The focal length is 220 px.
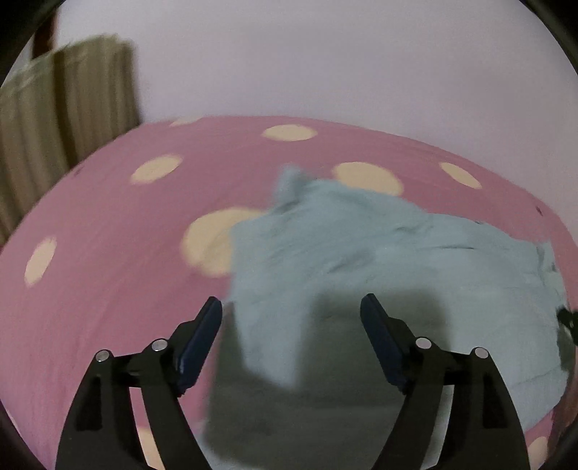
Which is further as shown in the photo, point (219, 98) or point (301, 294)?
point (219, 98)

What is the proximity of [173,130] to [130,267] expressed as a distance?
509 millimetres

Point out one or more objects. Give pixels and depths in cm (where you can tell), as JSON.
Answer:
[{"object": "light blue garment", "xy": [379, 253], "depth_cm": 19.9}, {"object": "pale wall", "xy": [325, 54], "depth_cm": 41.9}, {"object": "striped olive curtain", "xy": [65, 119]}]

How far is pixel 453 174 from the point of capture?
0.367 m

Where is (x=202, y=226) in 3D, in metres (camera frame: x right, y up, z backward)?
(-0.102, 0.014, -0.246)

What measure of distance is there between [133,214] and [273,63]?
0.528m

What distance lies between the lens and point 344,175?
1.074 feet

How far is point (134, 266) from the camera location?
20.3 centimetres

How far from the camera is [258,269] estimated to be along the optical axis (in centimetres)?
19.3

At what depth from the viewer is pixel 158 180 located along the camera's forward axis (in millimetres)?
332

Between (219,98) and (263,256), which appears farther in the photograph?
(219,98)

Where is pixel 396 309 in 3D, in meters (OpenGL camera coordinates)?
(0.088, -0.059, -0.161)

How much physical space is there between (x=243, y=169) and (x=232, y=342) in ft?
0.890

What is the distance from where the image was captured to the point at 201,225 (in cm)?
24.8

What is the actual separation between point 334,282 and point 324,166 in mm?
225

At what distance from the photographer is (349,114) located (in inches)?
20.61

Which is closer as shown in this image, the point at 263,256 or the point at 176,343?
the point at 176,343

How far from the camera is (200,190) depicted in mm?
303
